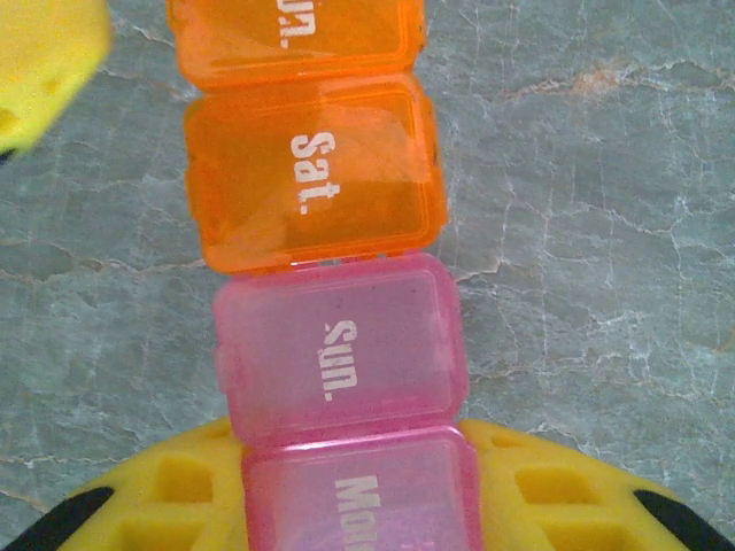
### point column 561, row 382 vs point column 188, row 71, which is further away
point column 561, row 382

### Point column 188, row 71 from point column 21, row 409, distance in cm?
19.0 centimeters

### What's the depth to point column 498, row 354 in cm?
16.0 centimeters

### Point column 21, row 409 vs point column 451, row 405, which is nearer the lens?
point column 451, row 405

### Are the camera and point column 517, row 423 separated by more than 40 centimeters? Return a boolean.
false

